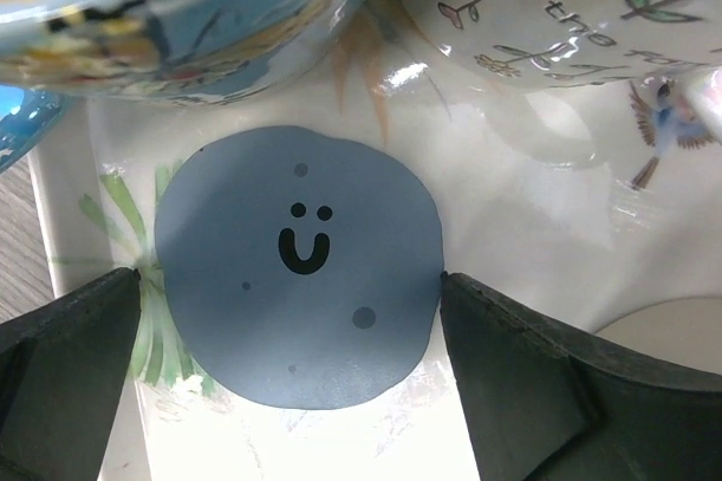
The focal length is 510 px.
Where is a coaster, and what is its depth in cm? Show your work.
Location: (299, 242)
Endpoints: (162, 268), (442, 268)
Apparent size = 442 - 162 = 280 px
Real size: about 8.3 cm
Distance from the camera = focal length * real size / apparent size = 510 * 8.3 / 280 = 15.1 cm
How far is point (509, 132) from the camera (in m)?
0.145
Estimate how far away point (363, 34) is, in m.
0.140
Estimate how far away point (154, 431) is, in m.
0.161
